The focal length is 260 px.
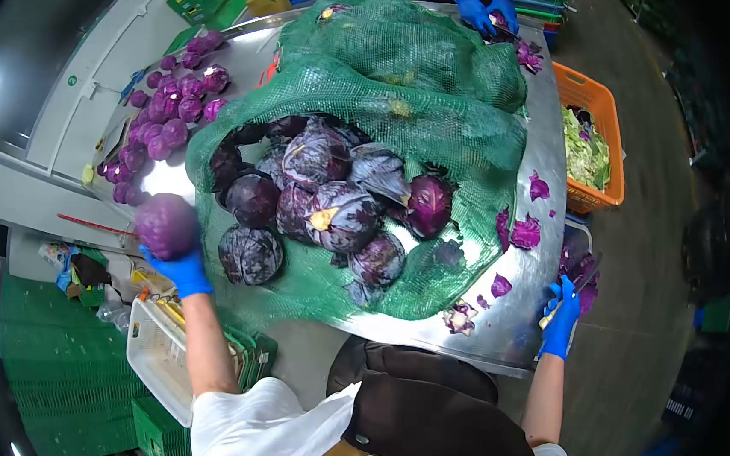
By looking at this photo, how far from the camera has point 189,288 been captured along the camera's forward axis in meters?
0.400

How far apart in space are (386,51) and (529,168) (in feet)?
1.428

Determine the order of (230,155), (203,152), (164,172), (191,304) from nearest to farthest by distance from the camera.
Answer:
1. (191,304)
2. (203,152)
3. (230,155)
4. (164,172)

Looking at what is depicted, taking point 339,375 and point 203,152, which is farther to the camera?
point 203,152

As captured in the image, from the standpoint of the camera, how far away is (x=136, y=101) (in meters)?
1.123

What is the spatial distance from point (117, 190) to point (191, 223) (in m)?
0.964

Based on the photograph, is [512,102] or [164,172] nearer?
[512,102]

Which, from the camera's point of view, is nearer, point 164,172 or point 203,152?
point 203,152

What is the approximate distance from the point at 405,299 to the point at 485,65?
0.570m

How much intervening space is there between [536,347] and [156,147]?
1.437 meters

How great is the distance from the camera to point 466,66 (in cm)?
50.2

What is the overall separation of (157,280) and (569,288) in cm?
229.8

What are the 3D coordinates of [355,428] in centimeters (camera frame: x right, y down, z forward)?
(-0.4, 19.4, 20.0)

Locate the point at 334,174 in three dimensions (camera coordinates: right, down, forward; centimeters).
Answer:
(-5.4, -9.8, 47.0)

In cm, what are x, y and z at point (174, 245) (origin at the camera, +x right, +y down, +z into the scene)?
(-32.7, 3.1, 36.8)

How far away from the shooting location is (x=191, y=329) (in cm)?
34.5

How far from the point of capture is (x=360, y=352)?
17.94 inches

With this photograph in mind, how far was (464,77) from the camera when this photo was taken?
19.42 inches

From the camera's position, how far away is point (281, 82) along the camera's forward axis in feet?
1.490

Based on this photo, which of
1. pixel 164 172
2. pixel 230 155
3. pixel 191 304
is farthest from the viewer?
pixel 164 172

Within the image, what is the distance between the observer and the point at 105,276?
49.54 inches

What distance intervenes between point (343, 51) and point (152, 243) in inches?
21.94

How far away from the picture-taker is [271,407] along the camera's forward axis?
227 millimetres
